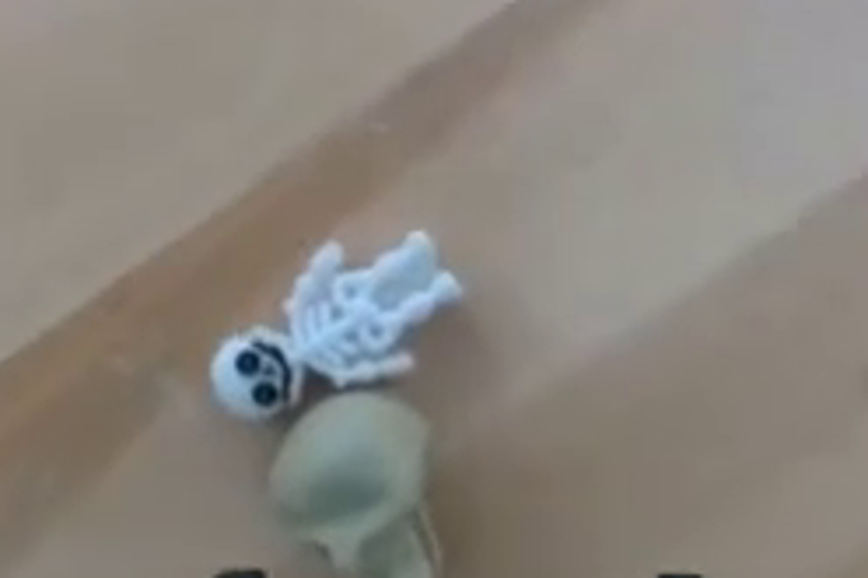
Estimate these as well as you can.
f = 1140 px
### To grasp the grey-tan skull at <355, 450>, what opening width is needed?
18 mm.

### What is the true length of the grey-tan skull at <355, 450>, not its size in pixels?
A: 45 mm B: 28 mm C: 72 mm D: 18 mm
B

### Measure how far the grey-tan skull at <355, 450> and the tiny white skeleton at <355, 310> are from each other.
19 mm.

